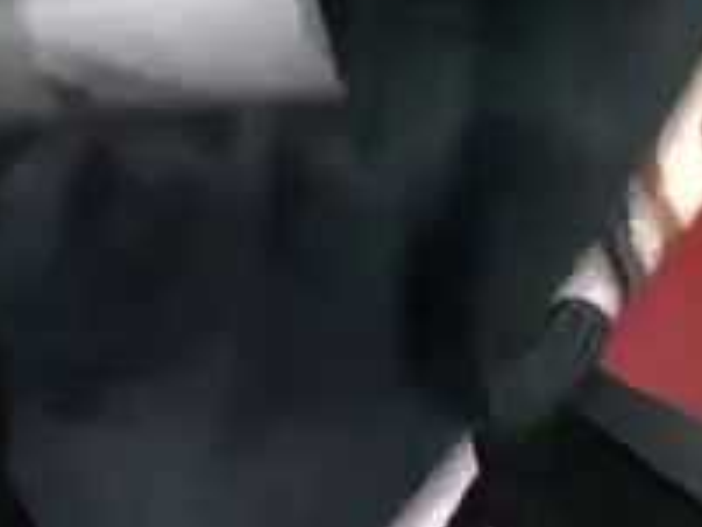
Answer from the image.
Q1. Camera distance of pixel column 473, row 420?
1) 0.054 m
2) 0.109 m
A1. 2

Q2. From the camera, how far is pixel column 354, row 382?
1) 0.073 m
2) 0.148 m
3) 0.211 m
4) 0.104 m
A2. 4

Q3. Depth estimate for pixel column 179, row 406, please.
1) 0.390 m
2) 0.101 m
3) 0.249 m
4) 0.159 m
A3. 2

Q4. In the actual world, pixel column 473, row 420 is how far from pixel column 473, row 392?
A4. 0.003 m

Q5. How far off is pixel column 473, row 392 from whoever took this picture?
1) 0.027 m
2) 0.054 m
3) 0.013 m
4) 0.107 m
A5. 4

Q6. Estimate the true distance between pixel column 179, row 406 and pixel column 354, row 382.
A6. 0.016 m

